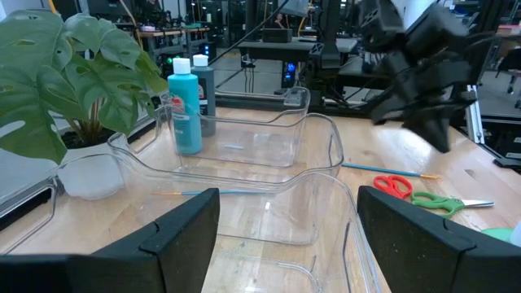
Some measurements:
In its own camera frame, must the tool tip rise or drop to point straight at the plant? up
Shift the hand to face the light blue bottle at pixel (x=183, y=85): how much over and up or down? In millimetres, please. left 141 millimetres / up 7 millimetres
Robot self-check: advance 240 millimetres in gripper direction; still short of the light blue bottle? yes
